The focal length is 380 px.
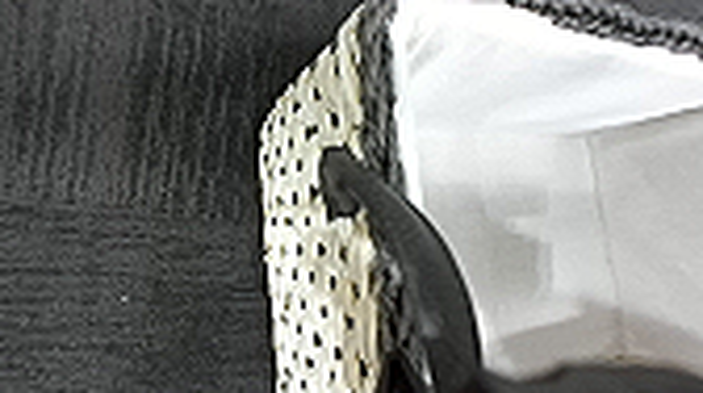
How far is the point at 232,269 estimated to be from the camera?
324mm

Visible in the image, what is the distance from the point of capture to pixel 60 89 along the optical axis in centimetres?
25.9

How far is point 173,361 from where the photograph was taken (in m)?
0.310

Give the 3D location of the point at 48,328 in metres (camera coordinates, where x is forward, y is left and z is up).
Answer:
(0.269, 0.216, -0.088)

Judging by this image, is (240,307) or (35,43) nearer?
(35,43)

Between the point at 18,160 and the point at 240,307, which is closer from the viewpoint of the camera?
the point at 18,160

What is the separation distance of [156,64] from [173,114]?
3.8cm

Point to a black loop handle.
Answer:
(407, 252)

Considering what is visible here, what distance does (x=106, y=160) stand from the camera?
0.903 ft

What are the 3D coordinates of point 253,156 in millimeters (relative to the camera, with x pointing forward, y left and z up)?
(322, 80, 43)

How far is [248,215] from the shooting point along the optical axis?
0.325 m

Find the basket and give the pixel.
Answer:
(311,278)

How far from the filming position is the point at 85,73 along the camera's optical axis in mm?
264

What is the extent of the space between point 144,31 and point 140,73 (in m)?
0.031

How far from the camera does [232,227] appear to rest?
0.320m

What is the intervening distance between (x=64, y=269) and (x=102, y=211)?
0.049 metres

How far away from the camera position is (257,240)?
331mm

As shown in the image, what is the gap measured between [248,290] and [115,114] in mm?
175
